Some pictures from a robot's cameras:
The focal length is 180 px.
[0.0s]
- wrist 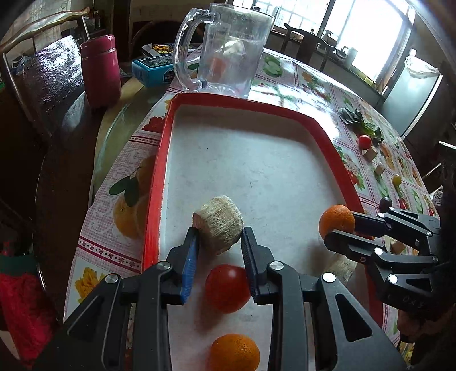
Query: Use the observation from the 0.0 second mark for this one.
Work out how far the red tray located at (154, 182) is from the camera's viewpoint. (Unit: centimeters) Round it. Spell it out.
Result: twelve centimetres
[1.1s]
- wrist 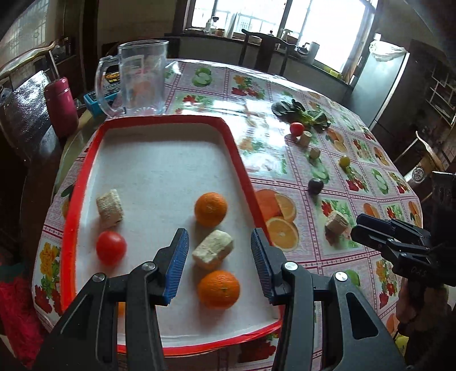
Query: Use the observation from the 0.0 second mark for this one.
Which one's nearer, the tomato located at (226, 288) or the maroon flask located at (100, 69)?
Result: the tomato
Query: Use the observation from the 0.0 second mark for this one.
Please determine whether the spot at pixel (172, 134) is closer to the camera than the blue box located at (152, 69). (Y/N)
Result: Y
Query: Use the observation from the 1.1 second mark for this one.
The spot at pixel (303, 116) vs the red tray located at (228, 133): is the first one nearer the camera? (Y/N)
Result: N
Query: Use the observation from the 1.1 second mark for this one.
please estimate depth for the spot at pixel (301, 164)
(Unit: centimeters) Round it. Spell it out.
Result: thirty centimetres
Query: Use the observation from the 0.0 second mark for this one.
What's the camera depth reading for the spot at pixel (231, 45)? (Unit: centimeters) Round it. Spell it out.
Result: sixteen centimetres
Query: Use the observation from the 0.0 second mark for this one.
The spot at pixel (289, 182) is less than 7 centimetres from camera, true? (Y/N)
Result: N
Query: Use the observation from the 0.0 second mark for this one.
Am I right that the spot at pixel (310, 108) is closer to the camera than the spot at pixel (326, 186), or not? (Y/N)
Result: N
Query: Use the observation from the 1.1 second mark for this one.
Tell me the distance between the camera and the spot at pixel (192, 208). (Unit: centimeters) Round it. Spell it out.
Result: twenty centimetres
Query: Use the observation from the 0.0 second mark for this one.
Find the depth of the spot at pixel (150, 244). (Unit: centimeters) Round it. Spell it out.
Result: ten centimetres
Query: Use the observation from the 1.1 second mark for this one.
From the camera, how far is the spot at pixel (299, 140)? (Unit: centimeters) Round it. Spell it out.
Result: thirty-four centimetres
